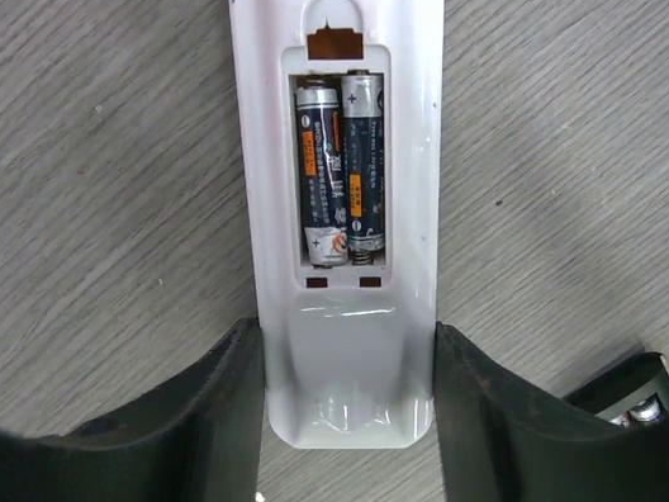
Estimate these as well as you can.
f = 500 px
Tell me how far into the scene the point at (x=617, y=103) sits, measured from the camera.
5.5 in
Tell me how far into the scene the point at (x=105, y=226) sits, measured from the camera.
5.6 in
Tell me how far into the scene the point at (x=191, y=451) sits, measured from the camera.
2.9 in
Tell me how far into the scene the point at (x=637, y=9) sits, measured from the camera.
5.3 in
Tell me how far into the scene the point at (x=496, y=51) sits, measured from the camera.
5.3 in
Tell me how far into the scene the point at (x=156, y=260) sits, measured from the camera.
5.7 in
